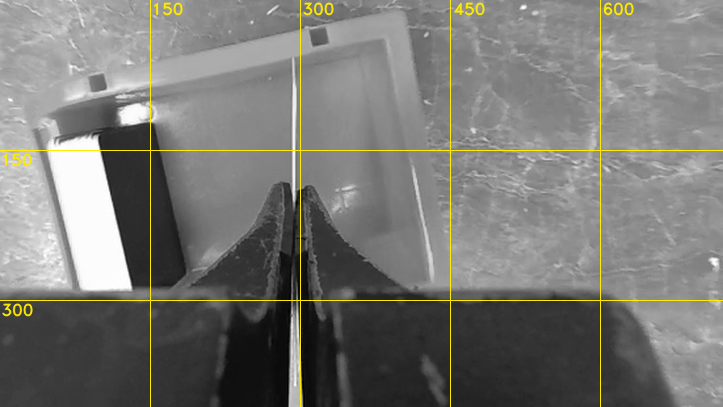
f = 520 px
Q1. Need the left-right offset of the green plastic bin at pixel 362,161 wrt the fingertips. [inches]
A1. right 1.5 in

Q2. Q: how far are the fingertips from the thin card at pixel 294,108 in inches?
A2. approximately 5.2 in

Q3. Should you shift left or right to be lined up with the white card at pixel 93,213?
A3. left

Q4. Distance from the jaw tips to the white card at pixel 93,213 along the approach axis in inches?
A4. approximately 1.5 in

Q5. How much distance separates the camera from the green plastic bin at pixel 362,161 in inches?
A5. approximately 11.2 in

